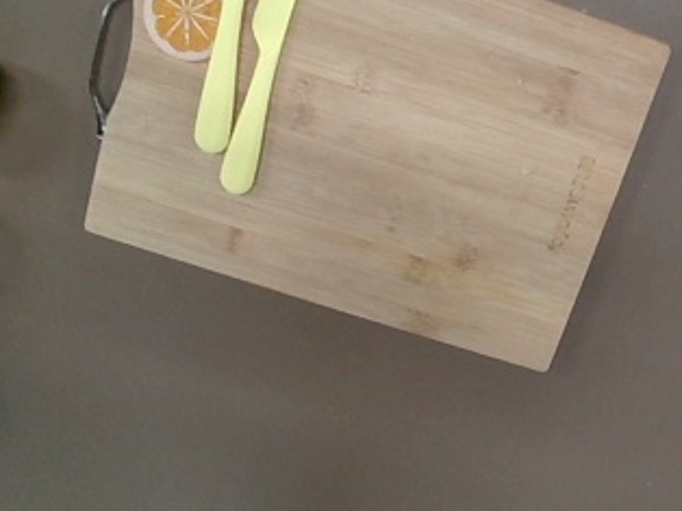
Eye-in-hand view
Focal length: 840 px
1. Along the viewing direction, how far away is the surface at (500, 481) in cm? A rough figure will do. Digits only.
62
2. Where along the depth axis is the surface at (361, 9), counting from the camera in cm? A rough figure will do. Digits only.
52
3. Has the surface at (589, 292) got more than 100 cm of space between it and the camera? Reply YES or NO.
NO.
